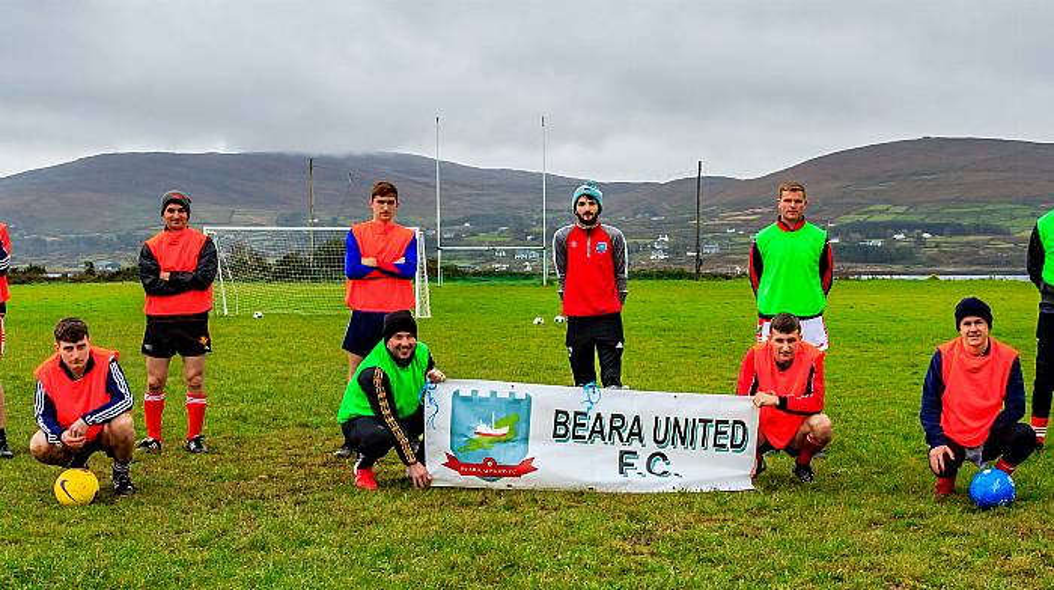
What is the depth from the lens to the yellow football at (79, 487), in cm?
632.0
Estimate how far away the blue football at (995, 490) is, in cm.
613.7
